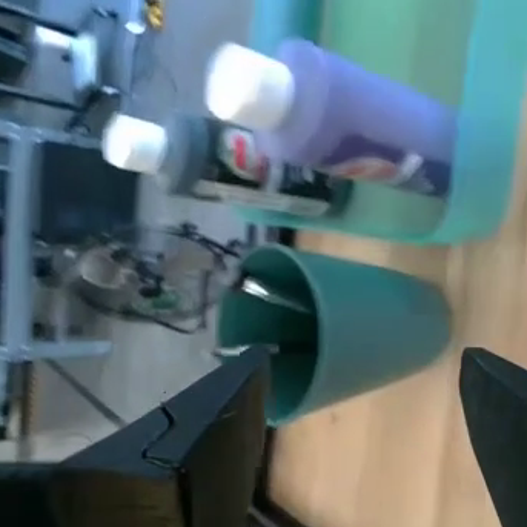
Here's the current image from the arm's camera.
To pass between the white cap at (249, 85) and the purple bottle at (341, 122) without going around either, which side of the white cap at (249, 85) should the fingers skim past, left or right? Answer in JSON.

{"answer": "right"}

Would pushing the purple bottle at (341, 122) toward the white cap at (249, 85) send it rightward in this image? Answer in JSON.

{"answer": "no"}

